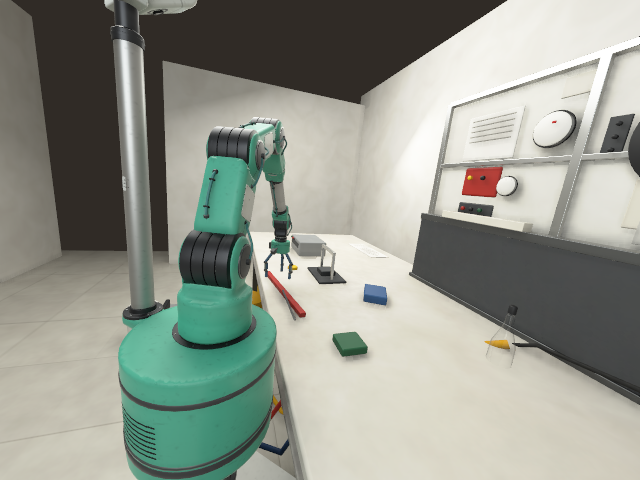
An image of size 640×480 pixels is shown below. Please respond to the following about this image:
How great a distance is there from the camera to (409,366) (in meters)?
0.852

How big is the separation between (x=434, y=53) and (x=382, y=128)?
3.581 feet

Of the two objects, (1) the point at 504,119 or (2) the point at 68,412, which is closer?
(1) the point at 504,119

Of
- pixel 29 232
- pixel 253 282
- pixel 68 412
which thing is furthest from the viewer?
pixel 29 232

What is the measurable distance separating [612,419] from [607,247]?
53.3 cm

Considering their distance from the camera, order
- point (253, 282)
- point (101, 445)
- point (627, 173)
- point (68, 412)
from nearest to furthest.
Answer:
point (627, 173) → point (101, 445) → point (68, 412) → point (253, 282)

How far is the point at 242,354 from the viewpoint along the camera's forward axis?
540 mm

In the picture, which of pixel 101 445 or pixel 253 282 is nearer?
pixel 101 445

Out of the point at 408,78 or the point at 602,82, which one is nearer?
the point at 602,82

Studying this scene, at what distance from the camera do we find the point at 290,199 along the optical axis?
421.2 cm

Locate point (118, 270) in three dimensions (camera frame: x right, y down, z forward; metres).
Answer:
(-2.767, 0.419, 3.421)

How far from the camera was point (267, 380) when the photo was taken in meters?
0.587

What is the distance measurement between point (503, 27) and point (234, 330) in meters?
2.976

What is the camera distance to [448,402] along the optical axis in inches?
28.23

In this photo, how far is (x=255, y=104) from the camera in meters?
3.724

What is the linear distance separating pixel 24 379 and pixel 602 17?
13.835ft

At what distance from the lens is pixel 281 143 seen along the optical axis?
0.874 m

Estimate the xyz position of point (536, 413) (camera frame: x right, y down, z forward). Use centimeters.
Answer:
(61.6, 49.4, 70.9)

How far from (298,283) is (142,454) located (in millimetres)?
1019

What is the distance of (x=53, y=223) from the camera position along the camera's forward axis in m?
3.555

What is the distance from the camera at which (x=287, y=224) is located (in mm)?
1282

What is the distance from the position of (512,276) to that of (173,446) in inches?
54.01

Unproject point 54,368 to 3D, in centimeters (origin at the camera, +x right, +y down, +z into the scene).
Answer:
(-182.0, 88.1, 170.8)
